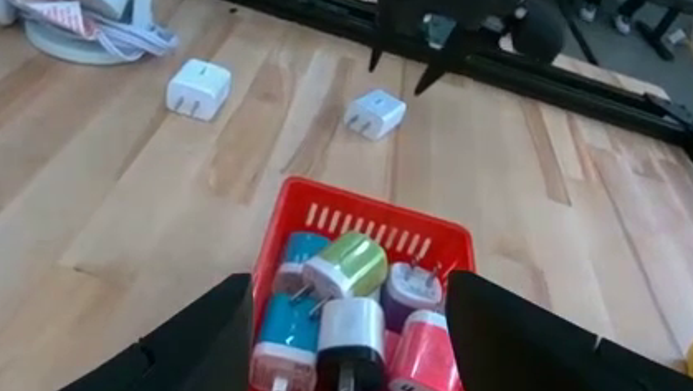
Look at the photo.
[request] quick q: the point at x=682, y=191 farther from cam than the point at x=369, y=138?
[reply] Yep.
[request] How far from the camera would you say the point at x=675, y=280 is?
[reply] 0.449 meters.
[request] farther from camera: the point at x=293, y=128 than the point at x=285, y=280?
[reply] Yep.
